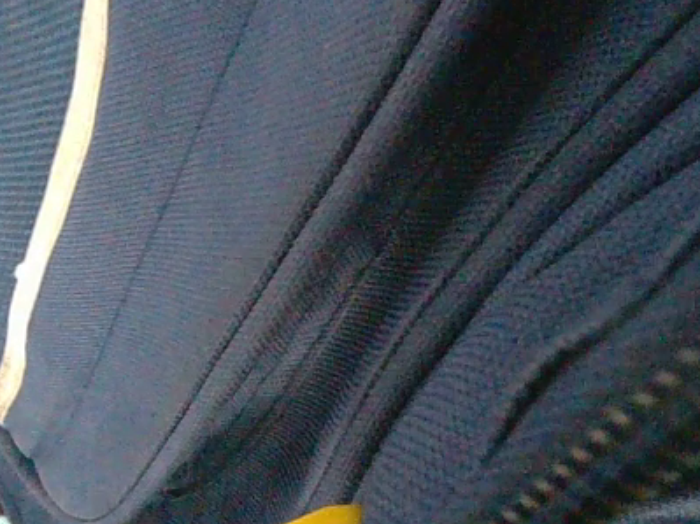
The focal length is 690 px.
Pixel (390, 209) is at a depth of 4.0 in.
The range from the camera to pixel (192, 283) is 5.1 in.
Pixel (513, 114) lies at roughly 3.4 in from the camera.
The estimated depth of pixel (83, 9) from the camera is 5.3 in.
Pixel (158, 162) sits 5.1 in from the camera.
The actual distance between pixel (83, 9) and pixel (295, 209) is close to 2.6 in.
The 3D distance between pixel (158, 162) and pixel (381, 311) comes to 2.1 in.
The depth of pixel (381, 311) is 4.2 in.
